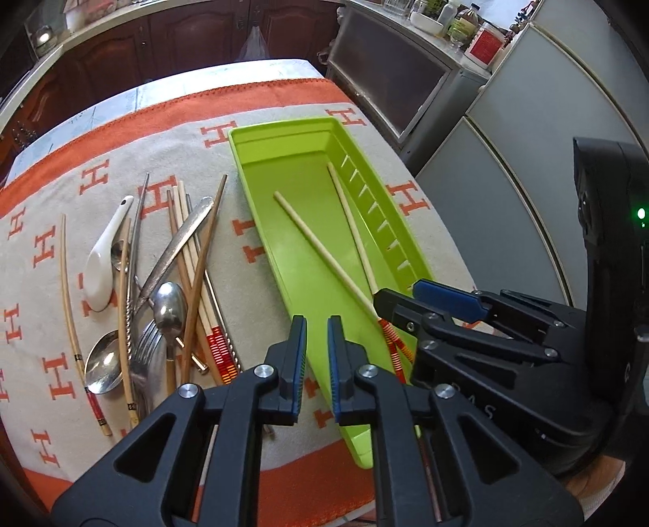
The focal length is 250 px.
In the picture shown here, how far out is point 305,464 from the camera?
0.149 m

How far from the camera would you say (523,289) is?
43.8 centimetres

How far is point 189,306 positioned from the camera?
0.177 metres

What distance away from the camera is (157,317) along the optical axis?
16.4 centimetres

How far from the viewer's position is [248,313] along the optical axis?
192 millimetres

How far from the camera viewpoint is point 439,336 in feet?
0.307

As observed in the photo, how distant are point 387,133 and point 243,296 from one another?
0.728 meters

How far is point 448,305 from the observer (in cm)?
15.0

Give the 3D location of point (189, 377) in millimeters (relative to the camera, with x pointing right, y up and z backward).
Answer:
(-101, -96, -160)

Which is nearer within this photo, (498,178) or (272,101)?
(272,101)

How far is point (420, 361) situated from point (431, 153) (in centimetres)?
77.0

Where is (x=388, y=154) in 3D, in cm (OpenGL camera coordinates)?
(9.5, 13.4, -30.6)

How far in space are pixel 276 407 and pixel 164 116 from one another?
36.1cm

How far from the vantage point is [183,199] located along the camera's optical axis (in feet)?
0.698

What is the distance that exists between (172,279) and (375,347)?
18.3 centimetres

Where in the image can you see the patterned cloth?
(52, 251)

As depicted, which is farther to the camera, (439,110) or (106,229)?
(439,110)

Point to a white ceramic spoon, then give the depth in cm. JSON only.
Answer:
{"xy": [103, 259], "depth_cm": 16.0}

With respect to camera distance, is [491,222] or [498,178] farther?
[491,222]
